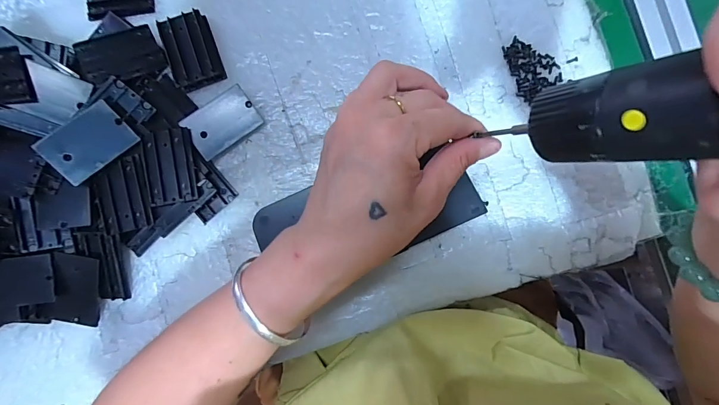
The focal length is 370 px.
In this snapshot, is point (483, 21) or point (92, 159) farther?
point (483, 21)

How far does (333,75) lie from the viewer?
11.71 inches

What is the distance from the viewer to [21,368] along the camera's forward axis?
29.0 centimetres

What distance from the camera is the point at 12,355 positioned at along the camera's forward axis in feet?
0.953

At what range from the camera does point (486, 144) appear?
20.3cm

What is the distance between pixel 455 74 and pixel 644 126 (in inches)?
7.75

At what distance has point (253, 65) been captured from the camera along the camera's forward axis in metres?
0.298

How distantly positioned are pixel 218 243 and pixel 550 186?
0.267m

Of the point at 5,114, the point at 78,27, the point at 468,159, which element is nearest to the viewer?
the point at 468,159

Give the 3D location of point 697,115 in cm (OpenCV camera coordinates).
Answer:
(9.7, -2.5, 10.6)

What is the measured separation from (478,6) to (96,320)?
0.393 m

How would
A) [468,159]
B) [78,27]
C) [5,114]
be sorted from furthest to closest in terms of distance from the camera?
[78,27] > [5,114] > [468,159]

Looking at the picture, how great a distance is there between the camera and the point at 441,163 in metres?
0.197

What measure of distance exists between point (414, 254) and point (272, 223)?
0.367ft

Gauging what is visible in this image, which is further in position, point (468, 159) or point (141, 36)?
point (141, 36)

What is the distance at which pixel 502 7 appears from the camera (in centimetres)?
29.6

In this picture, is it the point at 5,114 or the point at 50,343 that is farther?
the point at 50,343

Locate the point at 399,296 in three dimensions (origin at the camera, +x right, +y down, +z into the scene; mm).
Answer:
(32, 74, 291)

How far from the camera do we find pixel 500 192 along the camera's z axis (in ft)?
0.959

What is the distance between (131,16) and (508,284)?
0.367m

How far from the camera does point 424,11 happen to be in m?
0.299

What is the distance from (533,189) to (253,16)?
264 mm

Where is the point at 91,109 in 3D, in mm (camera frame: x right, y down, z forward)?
(-189, -65, 260)
